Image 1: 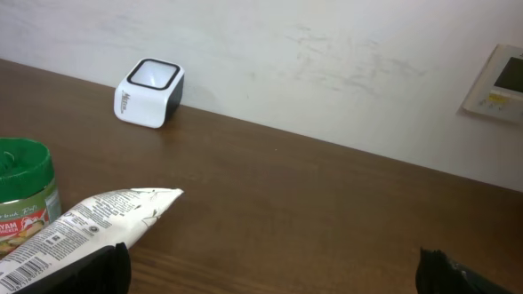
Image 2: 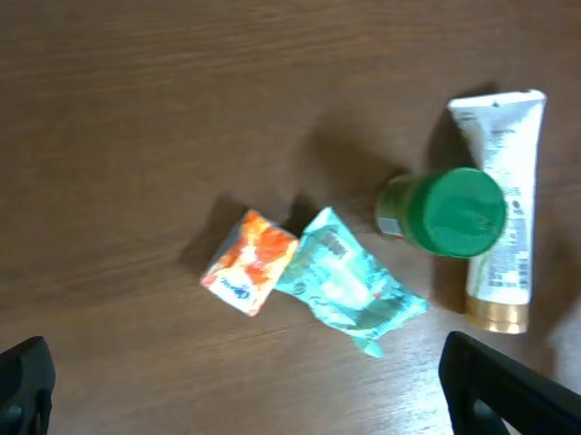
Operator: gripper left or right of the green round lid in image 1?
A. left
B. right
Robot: B
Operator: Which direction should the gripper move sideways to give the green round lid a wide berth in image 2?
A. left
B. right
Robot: A
